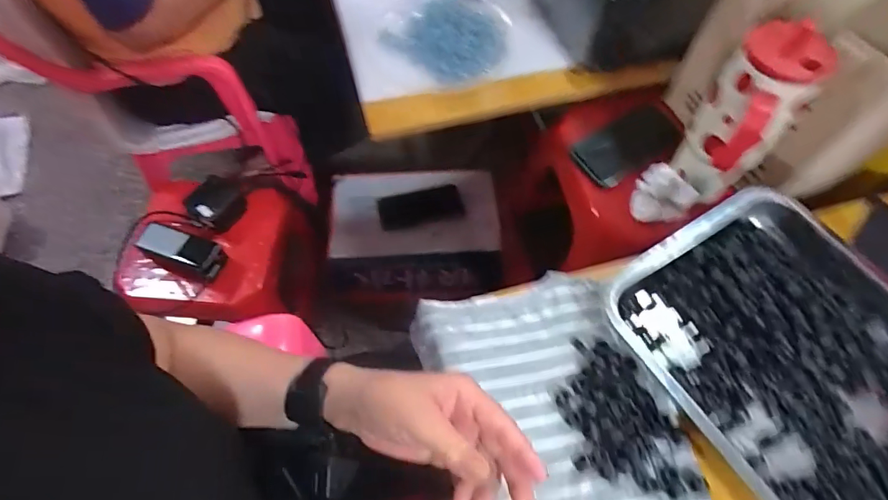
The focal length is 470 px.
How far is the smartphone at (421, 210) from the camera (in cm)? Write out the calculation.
Edges: (378, 216), (462, 199)
Real size parallel to the image plane ≈ 17.0 cm
Apparent size = sqrt((462 - 378)^2 + (216 - 199)^2) = 86 px
Distance = focal length * real size / apparent size = 470 * 17.0 / 86 = 92.9 cm
